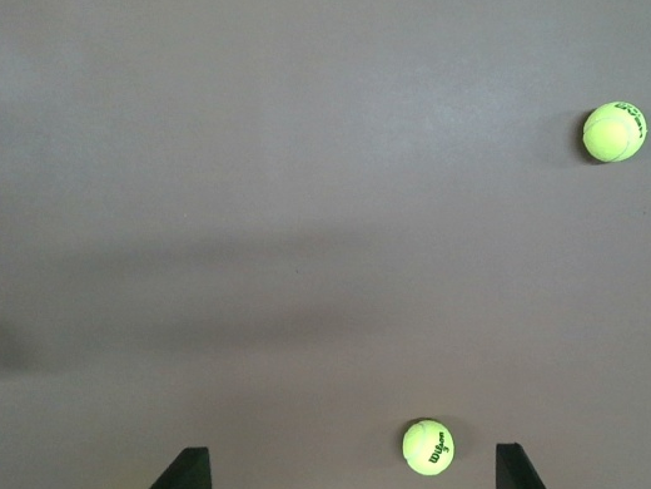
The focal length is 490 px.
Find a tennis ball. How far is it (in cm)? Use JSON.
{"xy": [615, 129], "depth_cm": 52.5}
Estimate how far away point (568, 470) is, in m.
0.683
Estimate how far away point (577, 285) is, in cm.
62.1
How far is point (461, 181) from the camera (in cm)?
58.9
